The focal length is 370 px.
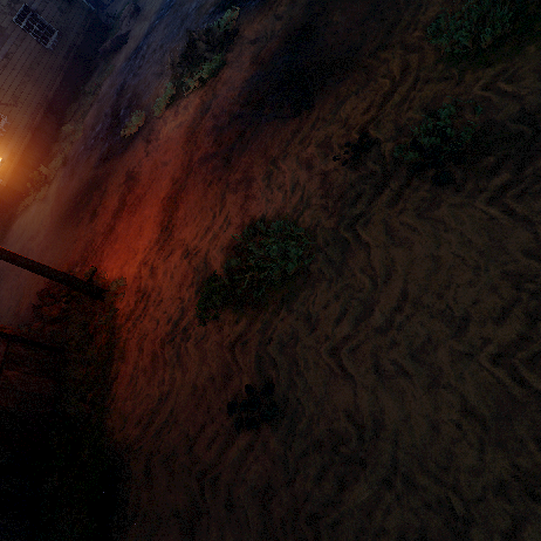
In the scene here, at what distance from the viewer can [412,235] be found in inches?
143

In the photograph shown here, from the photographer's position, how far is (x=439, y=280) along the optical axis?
3.30m

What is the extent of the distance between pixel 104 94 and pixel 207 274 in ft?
41.0

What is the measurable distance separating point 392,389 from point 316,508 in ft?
3.83

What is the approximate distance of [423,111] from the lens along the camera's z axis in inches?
166

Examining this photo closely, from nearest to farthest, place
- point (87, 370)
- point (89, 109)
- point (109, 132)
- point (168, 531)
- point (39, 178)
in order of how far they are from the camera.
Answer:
point (168, 531) < point (87, 370) < point (109, 132) < point (39, 178) < point (89, 109)

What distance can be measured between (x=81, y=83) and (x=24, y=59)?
2.40 metres

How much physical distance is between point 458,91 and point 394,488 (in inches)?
154

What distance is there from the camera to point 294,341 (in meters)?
4.00

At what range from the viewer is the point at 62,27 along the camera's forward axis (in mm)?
17781

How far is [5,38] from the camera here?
15390 mm

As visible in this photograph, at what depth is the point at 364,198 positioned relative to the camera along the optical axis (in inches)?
165

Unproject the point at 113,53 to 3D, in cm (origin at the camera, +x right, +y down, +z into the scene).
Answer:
(-691, -954, 1633)

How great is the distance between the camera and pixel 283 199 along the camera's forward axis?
5074 millimetres

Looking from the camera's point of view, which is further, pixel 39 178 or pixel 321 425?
pixel 39 178

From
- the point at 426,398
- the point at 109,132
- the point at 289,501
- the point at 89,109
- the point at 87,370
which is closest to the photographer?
the point at 426,398

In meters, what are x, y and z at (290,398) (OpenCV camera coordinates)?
(0.20, 1.26, 3.71)

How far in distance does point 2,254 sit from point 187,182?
10.4 ft

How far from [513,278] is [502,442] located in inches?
47.9

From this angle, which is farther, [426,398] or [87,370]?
[87,370]

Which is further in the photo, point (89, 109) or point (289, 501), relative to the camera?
point (89, 109)

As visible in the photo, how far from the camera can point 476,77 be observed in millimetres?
3944

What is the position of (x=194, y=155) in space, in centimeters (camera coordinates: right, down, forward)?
(-148, -226, 730)
